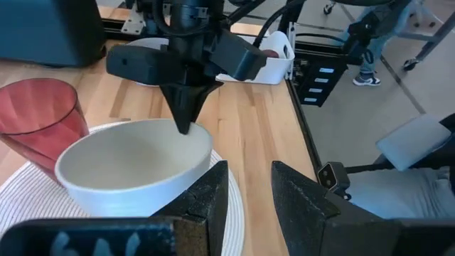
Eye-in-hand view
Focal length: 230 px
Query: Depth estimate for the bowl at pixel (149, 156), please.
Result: 0.297 m
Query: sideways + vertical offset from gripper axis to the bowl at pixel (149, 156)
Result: 0.114 m to the left; 0.077 m down
